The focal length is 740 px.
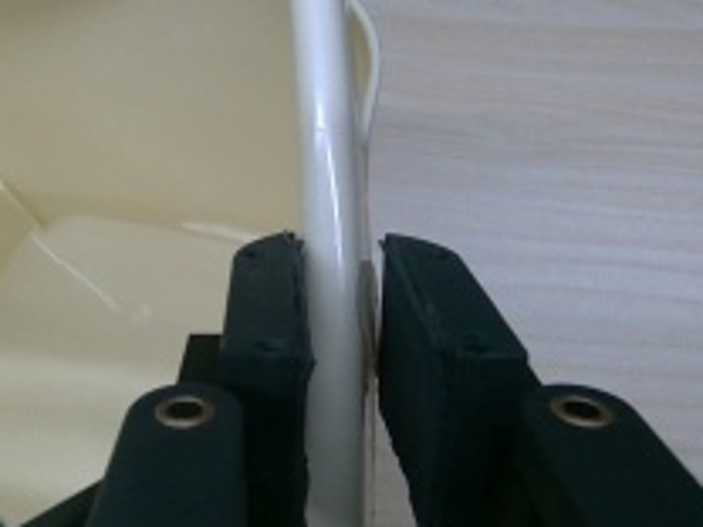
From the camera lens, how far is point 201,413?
69mm

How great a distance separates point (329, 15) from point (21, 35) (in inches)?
4.72

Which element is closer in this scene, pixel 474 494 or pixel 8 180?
pixel 474 494

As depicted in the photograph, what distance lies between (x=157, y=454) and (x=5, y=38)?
17.1 centimetres

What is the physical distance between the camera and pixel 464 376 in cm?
7.6

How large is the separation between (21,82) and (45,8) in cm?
3.4

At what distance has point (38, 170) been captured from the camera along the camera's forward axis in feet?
0.815

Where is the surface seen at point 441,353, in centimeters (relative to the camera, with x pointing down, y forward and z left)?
(0.9, 7.7, -0.9)

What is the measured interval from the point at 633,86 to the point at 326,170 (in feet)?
0.794

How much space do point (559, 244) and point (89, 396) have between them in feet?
0.587

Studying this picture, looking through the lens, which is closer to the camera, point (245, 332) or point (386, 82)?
point (245, 332)

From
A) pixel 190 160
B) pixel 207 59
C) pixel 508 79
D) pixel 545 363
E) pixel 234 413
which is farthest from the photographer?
pixel 508 79

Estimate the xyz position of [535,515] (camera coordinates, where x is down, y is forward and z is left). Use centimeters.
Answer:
(2.3, 7.0, -1.7)

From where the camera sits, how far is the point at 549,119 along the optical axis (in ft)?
0.978

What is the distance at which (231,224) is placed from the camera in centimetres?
27.4

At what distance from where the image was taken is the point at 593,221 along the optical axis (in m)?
0.280

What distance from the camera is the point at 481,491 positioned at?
0.079m

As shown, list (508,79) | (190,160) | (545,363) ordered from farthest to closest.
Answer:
1. (508,79)
2. (545,363)
3. (190,160)

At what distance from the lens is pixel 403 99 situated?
12.01 inches

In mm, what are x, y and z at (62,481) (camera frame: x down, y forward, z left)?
(75, 246, 100)

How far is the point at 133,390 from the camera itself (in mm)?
258

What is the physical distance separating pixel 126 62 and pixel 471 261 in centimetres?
14.2

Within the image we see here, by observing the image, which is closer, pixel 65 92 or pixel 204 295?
pixel 65 92
